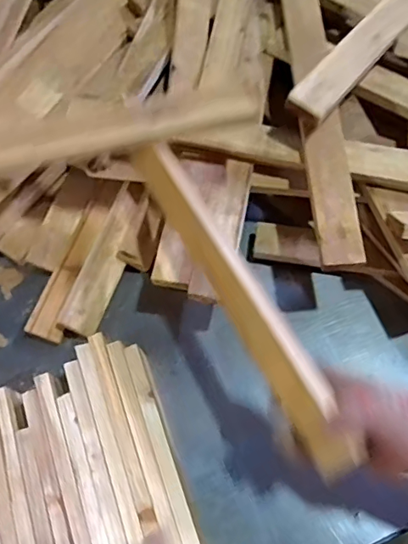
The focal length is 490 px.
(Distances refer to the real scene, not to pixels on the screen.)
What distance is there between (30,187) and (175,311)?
0.29 meters

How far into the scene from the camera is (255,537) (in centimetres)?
55.0

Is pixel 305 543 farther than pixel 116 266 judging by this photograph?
No

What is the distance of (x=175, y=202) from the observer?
575 millimetres

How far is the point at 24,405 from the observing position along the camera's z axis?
1.996 ft

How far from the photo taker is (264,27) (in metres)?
0.79

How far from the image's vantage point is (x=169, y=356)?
666 mm

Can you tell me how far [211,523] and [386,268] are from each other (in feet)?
1.32

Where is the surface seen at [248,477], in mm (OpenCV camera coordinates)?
(55, 249, 580)

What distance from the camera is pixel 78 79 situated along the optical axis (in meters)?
0.82

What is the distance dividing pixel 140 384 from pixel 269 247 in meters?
0.26

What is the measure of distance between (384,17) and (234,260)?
17.58 inches

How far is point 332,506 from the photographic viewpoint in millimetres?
557

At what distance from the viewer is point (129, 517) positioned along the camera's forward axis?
534mm

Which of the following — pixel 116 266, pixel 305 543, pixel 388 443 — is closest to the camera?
pixel 388 443

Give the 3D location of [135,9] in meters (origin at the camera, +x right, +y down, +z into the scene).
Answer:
(-0.119, -0.458, 0.904)

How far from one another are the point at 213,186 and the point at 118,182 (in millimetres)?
161

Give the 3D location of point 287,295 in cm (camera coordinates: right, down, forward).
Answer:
(11.9, 3.4, 69.3)

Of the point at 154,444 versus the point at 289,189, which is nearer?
the point at 154,444

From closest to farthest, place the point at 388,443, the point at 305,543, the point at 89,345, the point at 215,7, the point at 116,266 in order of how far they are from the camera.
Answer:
the point at 388,443
the point at 305,543
the point at 89,345
the point at 116,266
the point at 215,7

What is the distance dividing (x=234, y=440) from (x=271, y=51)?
565 mm

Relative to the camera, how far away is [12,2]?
898 millimetres

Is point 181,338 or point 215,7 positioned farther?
point 215,7
